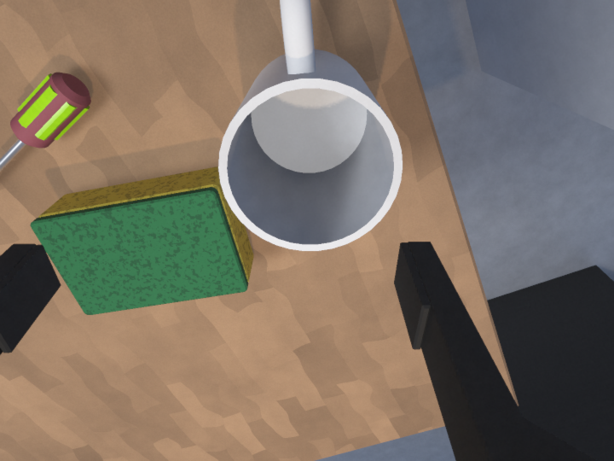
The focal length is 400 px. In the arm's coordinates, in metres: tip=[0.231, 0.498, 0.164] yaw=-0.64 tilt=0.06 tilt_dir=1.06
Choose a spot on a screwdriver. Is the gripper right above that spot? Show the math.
Screwdriver: pixel (48, 113)
Going straight down, the gripper lands at: (268, 120)
Error right in the picture ~ -0.102 m
Error up in the picture ~ 0.008 m
Picture right, in the arm's axes = (cos(yaw), sin(yaw)) = (cos(-0.64), sin(-0.64)) = (0.802, -0.597)
Picture up, in the arm's axes = (-sin(yaw), cos(yaw)) = (0.597, 0.802)
Move = error right * picture right + error up * picture up = -0.102 * (0.802, -0.597) + 0.008 * (0.597, 0.802) = (-0.077, 0.067) m
New position = tip + move = (0.231, 0.498) + (-0.077, 0.067) = (0.154, 0.565) m
Length of the move = sqrt((-0.077)**2 + 0.067**2) = 0.102 m
Lined up (within 0.02 m)? 0.102 >= 0.02, so no
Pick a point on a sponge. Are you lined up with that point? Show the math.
Sponge: pixel (147, 242)
Going straight down, the gripper lands at: (268, 120)
Error right in the picture ~ -0.063 m
Error up in the picture ~ -0.054 m
Picture right, in the arm's axes = (cos(yaw), sin(yaw)) = (cos(-0.64), sin(-0.64)) = (0.802, -0.597)
Picture up, in the arm's axes = (-sin(yaw), cos(yaw)) = (0.597, 0.802)
Move = error right * picture right + error up * picture up = -0.063 * (0.802, -0.597) + (-0.054) * (0.597, 0.802) = (-0.083, -0.006) m
New position = tip + move = (0.231, 0.498) + (-0.083, -0.006) = (0.148, 0.492) m
Length of the move = sqrt((-0.083)**2 + (-0.006)**2) = 0.083 m
Lined up (within 0.02 m)? 0.083 >= 0.02, so no
